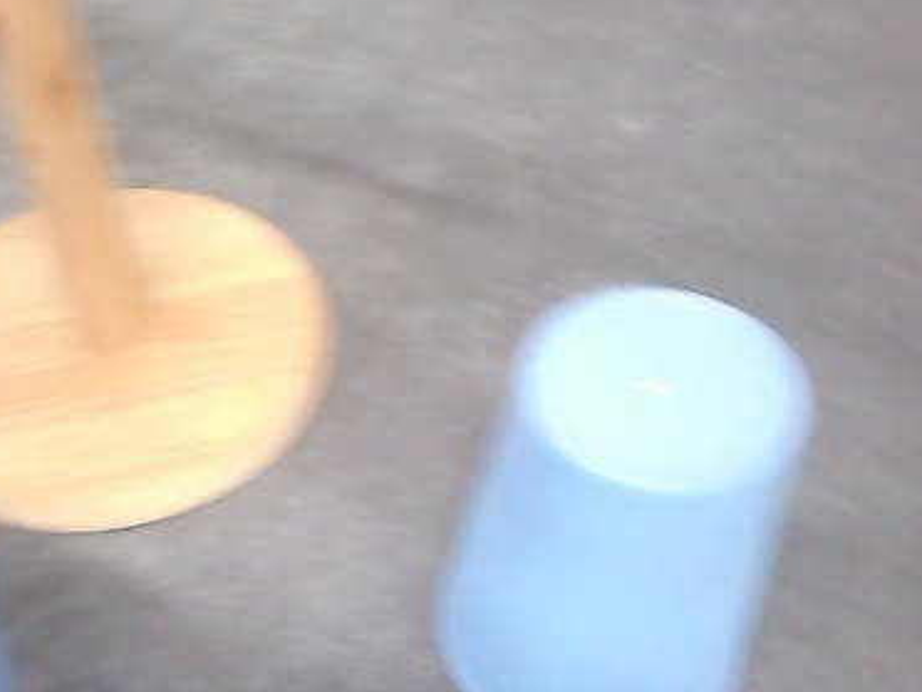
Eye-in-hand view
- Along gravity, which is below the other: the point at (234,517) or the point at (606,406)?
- the point at (234,517)
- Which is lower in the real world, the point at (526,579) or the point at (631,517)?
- the point at (526,579)
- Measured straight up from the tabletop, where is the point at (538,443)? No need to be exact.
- roughly 10cm
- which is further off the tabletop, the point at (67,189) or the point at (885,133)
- the point at (67,189)
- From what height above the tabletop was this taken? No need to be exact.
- roughly 29cm
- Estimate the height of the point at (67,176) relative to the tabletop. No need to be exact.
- roughly 9cm
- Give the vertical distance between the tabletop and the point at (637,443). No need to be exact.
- roughly 11cm
